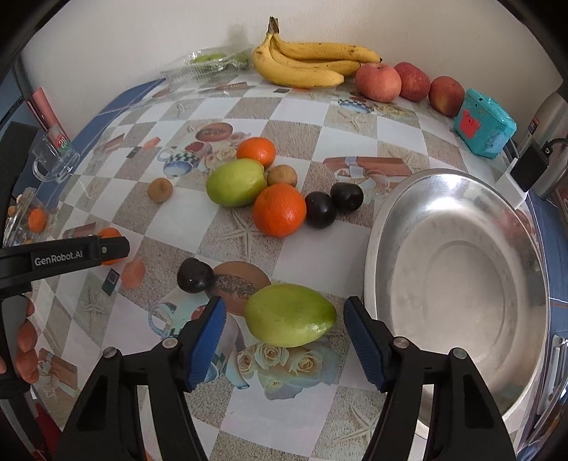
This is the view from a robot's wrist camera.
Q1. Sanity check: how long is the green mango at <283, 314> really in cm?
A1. about 5.1cm

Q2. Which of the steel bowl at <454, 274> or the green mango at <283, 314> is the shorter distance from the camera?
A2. the green mango

